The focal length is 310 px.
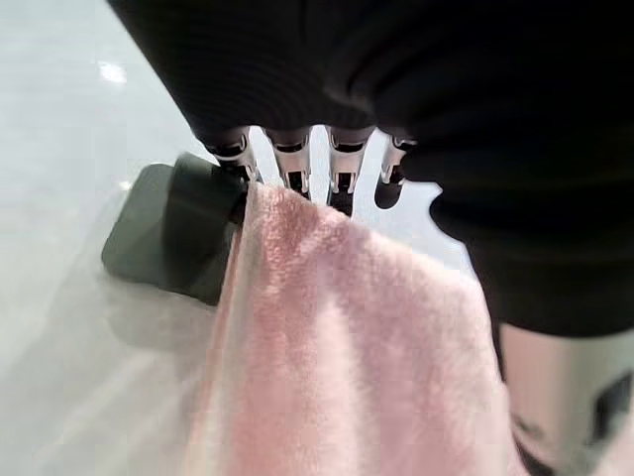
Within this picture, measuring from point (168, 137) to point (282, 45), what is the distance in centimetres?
19.9

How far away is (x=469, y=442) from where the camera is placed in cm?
19.1

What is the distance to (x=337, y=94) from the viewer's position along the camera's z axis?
0.237ft

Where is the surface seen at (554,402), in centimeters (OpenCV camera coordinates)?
(5.7, 3.6, 7.6)

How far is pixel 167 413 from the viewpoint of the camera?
0.562 ft

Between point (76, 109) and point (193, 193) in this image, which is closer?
point (193, 193)

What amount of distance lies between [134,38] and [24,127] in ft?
0.606

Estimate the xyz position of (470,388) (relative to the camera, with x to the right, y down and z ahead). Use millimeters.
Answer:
(96, 85, 201)

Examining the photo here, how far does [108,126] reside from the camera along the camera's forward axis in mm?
210

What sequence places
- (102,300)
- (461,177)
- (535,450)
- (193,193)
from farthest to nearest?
(102,300)
(193,193)
(535,450)
(461,177)

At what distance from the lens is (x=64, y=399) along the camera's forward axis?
0.154 meters

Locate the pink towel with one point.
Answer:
[347, 347]

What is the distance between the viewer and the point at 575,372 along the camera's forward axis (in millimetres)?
68

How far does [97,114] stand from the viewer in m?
0.209

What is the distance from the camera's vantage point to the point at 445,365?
0.680 feet

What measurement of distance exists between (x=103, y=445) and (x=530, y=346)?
0.629 feet

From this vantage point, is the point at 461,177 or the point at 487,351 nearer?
the point at 461,177

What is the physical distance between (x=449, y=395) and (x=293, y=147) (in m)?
0.181
